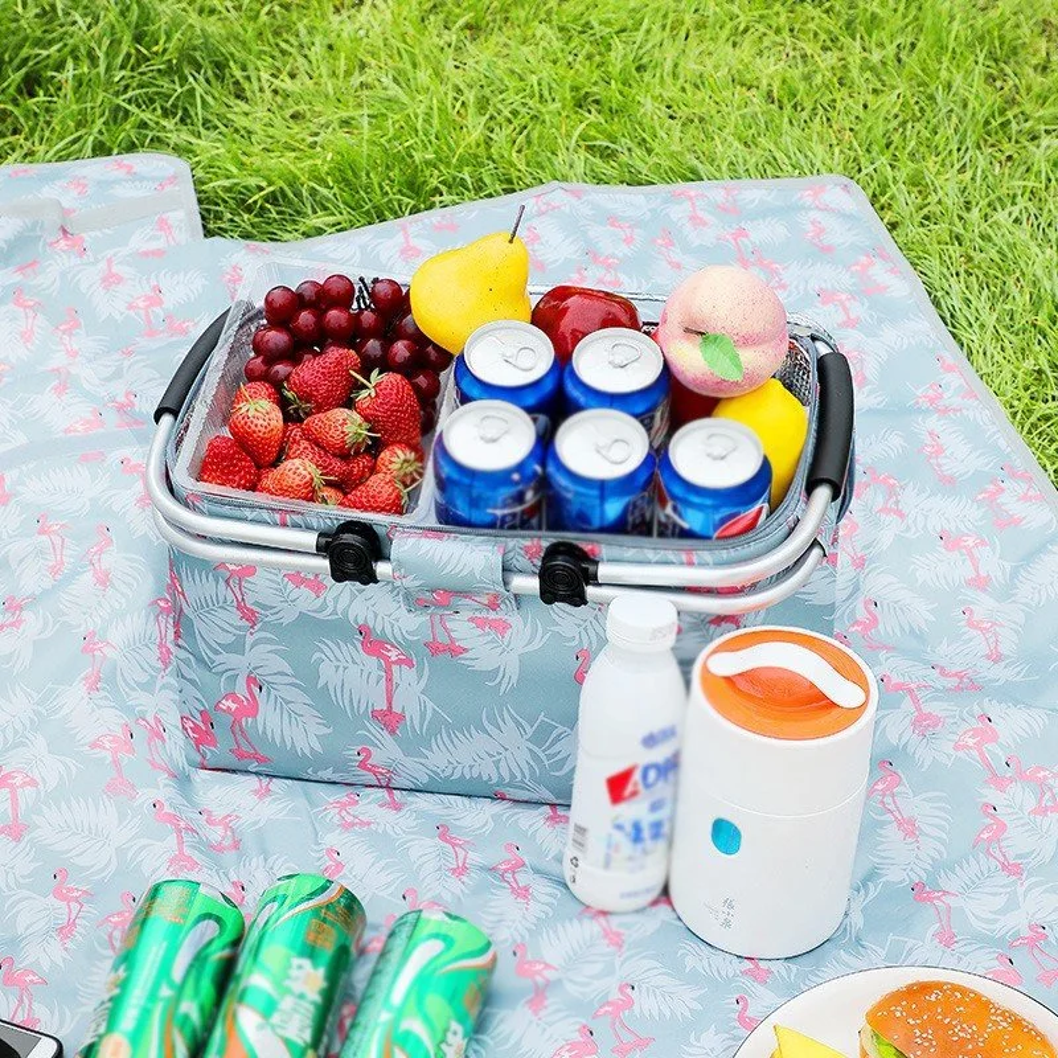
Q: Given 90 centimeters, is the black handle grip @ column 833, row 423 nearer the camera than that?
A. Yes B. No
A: B.
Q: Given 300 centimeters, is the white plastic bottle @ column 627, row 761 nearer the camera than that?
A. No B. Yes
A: B.
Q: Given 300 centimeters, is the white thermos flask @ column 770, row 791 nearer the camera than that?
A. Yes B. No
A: A.
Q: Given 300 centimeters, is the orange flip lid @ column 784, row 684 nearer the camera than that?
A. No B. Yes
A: B.
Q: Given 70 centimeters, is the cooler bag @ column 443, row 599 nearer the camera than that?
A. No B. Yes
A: A.
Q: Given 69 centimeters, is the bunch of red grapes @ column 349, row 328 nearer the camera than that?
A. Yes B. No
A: B.
